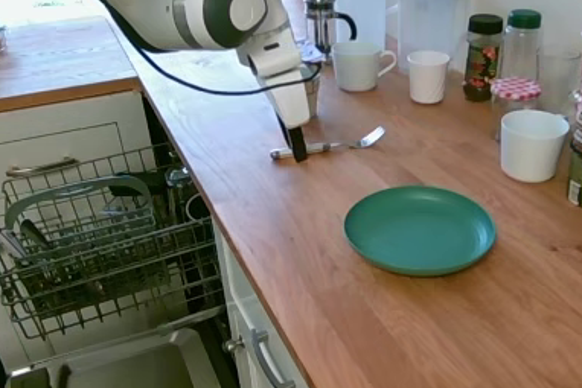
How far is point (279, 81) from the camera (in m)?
0.799
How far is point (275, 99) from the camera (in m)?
0.802
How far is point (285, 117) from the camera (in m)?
0.817
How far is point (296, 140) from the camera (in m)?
0.909
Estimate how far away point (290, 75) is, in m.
0.803
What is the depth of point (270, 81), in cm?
79.8
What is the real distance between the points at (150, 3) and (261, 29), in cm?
14.3
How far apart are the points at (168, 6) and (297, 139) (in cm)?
27.1
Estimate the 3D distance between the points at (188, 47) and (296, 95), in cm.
15.0
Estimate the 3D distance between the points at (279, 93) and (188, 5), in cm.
16.0
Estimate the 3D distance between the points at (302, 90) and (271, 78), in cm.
4.4
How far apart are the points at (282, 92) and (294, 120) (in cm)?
4.4
